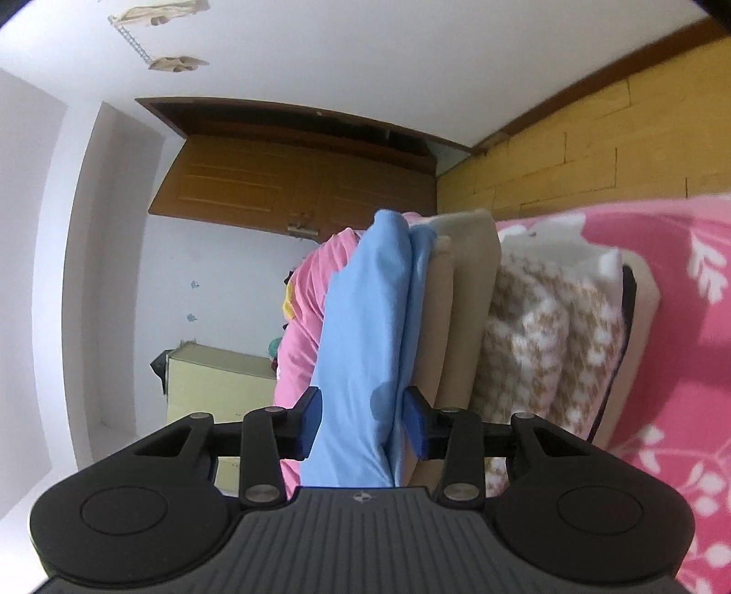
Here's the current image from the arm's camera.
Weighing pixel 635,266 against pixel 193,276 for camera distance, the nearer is pixel 635,266.
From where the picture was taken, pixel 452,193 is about 6.8 ft away.
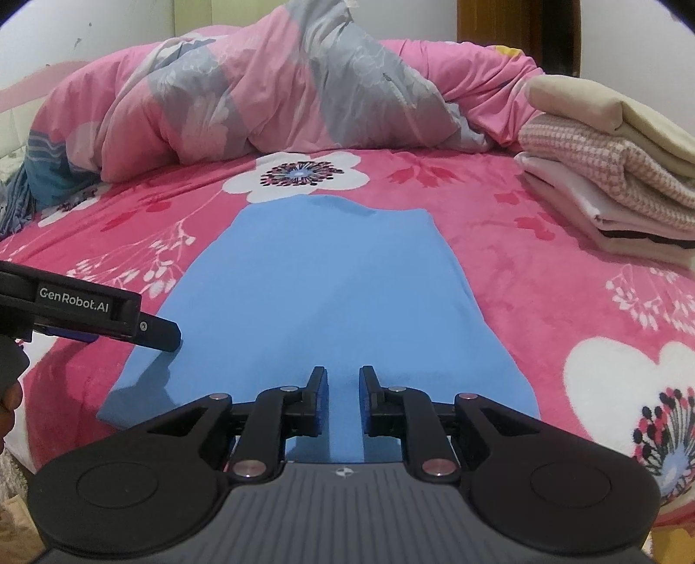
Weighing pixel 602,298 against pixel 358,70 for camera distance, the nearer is pixel 602,298.
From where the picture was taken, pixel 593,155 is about 0.8 ft away.
